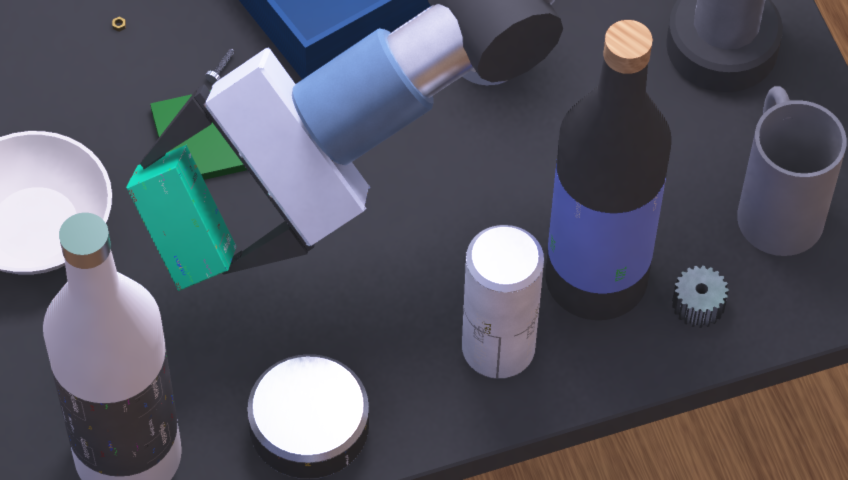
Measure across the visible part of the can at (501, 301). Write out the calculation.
Physical size ≈ 5.2 cm
Edge pixels: (464, 299), (539, 304)
Apparent size = √((539 − 464)² + (304 − 299)²) = 75 px
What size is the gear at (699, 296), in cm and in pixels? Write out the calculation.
Physical size ≈ 4.2 cm
Edge pixels: (694, 325), (705, 268)
Apparent size = √((705 − 694)² + (325 − 268)²) = 58 px
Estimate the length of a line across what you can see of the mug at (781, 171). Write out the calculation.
Physical size ≈ 6.3 cm
Edge pixels: (748, 162), (834, 186)
Apparent size = √((834 − 748)² + (186 − 162)²) = 89 px
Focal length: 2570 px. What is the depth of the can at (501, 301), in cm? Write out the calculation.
Distance from the camera = focal length × physical size / apparent size = 2570 × 5.2 / 75 = 178.2 cm
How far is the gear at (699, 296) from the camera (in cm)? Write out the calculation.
Distance from the camera = focal length × physical size / apparent size = 2570 × 4.2 / 58 = 186.1 cm
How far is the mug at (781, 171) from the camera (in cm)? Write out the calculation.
Distance from the camera = focal length × physical size / apparent size = 2570 × 6.3 / 89 = 181.9 cm
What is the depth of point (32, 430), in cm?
182.3
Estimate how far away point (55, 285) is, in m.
1.88
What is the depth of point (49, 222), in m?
1.91
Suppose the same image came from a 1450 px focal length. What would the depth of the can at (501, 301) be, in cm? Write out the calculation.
Distance from the camera = focal length × physical size / apparent size = 1450 × 5.2 / 75 = 100.5 cm
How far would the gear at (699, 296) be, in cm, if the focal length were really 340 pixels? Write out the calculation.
Distance from the camera = focal length × physical size / apparent size = 340 × 4.2 / 58 = 24.6 cm
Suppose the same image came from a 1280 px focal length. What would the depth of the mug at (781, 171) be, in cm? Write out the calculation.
Distance from the camera = focal length × physical size / apparent size = 1280 × 6.3 / 89 = 90.6 cm
